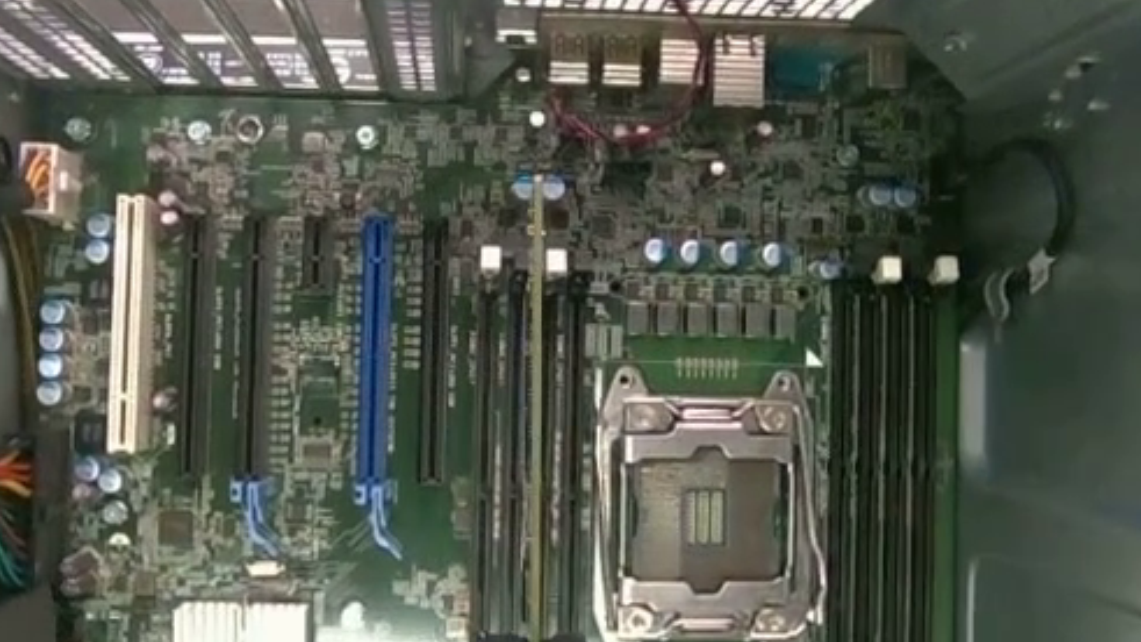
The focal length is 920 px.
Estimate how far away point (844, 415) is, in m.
0.321
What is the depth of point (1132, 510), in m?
0.241
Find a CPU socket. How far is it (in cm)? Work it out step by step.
Location: (709, 540)
Edge pixels: (708, 398), (708, 638)
Size in the image = 638 − 398 = 240 px
True size ≈ 8.2 cm
Distance = focal length × true size / size in the image = 920 × 8.2 / 240 = 31.4 cm
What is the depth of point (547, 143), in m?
0.323
